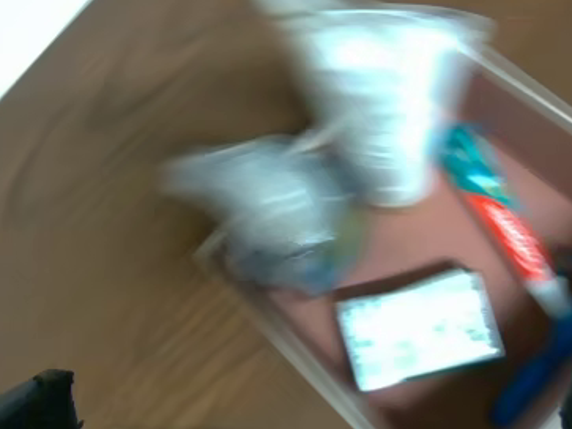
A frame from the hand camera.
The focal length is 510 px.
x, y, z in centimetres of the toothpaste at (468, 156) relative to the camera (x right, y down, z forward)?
(10.9, -3.8, 35.0)
